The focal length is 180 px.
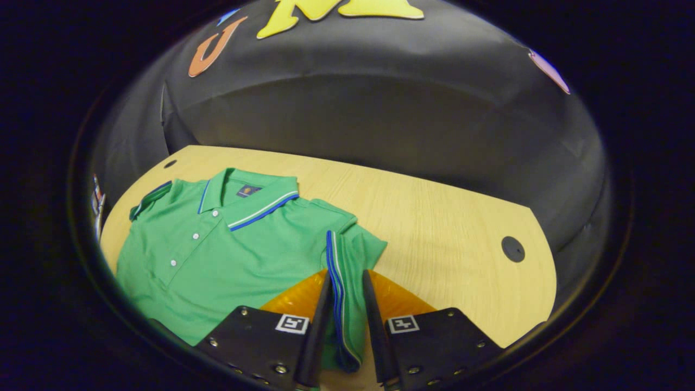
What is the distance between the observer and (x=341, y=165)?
30.5 centimetres

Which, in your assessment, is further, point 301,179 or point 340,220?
point 301,179

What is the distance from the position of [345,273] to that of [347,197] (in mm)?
119

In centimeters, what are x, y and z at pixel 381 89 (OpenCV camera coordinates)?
(5.1, -19.1, 21.1)

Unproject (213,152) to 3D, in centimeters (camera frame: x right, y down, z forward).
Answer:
(-37.2, -14.7, 35.5)

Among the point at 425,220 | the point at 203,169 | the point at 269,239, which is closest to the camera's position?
the point at 269,239

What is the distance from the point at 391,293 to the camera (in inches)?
3.91

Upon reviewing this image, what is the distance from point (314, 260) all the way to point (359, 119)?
0.25m

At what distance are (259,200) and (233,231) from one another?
0.189ft

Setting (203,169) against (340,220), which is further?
(203,169)

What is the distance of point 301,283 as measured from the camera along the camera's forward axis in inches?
4.53

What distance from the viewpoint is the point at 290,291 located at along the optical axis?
9.9cm

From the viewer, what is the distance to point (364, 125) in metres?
0.27

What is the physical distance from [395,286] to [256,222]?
17.2 centimetres

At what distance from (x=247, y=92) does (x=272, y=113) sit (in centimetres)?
9.7

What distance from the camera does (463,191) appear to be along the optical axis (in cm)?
26.2

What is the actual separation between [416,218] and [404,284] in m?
0.10

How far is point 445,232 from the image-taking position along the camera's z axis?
7.31 inches

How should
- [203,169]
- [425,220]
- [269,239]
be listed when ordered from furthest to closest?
[203,169]
[425,220]
[269,239]

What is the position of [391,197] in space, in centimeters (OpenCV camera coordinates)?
(6.0, -0.3, 23.6)

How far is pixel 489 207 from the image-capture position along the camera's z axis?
0.23 m

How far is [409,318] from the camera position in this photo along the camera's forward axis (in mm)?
62

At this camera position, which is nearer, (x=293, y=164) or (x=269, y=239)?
(x=269, y=239)
